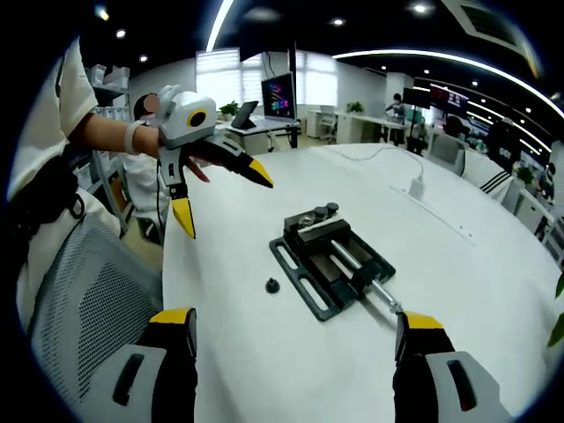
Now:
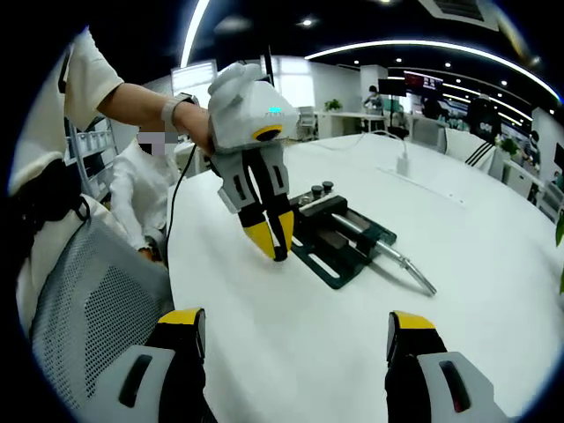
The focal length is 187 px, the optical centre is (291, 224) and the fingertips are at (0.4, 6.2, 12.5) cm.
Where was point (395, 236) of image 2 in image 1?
[393, 271]
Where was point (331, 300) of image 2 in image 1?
[317, 330]
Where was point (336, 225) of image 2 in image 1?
[334, 252]
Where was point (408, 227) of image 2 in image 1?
[410, 258]
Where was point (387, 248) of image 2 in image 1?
[381, 289]
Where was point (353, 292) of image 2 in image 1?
[340, 326]
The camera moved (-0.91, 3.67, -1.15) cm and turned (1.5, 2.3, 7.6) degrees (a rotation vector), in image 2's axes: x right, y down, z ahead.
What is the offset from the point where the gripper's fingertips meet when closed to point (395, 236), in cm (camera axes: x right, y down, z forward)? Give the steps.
Match in image 1: (393, 271)
Lens distortion: too large to triangulate
Estimated depth: about 25.1 cm
Right of the camera: about 15.5 cm
Down from the camera: about 1.9 cm
From the fingertips = (right, down, depth) - fingertips = (15.5, 1.9, 25.1) - (0.4, 6.2, 12.5) = (15.1, -4.3, 12.6) cm
Would the fingertips close on that exact spot? no
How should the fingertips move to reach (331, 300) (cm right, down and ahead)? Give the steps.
Match in image 1: (317, 330)
Lens distortion: too large to triangulate
Estimated depth: about 19.3 cm
Right of the camera: about 4.4 cm
Down from the camera: about 8.4 cm
From the fingertips = (right, down, depth) - fingertips = (4.4, 8.4, 19.3) - (0.4, 6.2, 12.5) = (4.0, 2.2, 6.8) cm
Would the fingertips close on that exact spot? no
